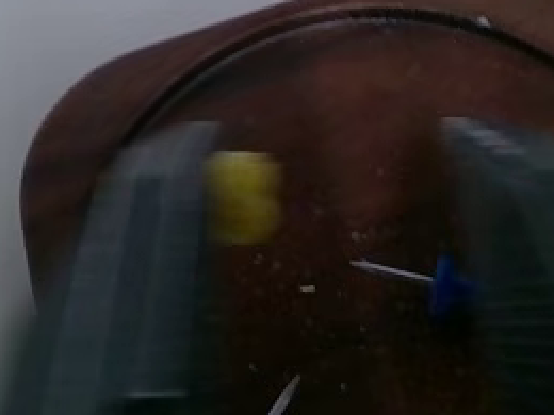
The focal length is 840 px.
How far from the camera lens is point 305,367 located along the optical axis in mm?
117

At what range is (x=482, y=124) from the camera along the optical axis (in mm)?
125

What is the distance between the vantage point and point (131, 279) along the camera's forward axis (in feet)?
0.221

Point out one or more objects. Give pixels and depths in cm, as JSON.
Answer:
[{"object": "glossy reddish-brown tray", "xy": [403, 113], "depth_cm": 12.6}]

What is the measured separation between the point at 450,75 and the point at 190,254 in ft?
0.230

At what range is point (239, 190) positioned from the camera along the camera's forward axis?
0.400ft

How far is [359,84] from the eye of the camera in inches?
5.05

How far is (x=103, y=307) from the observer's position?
65mm

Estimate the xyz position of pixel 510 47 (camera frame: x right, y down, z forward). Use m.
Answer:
(0.035, -0.024, 0.128)

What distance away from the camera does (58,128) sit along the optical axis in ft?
0.427

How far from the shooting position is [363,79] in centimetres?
12.9

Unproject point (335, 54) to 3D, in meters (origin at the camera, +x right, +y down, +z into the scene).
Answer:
(0.009, -0.024, 0.130)
